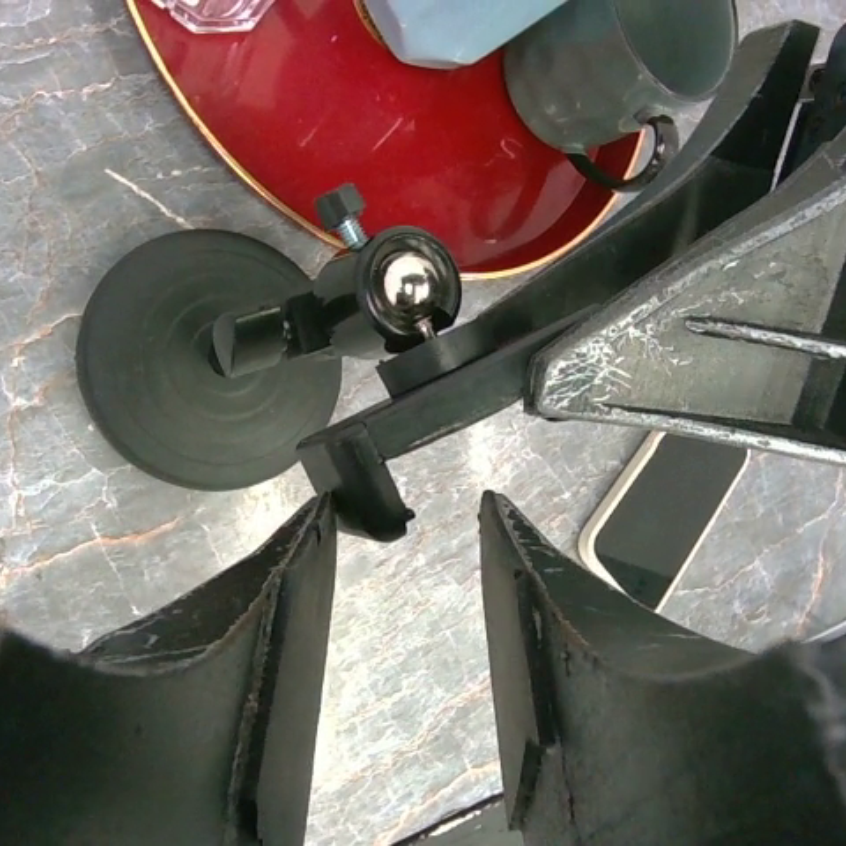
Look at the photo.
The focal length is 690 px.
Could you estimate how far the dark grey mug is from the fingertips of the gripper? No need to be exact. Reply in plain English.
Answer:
roughly 272 millimetres
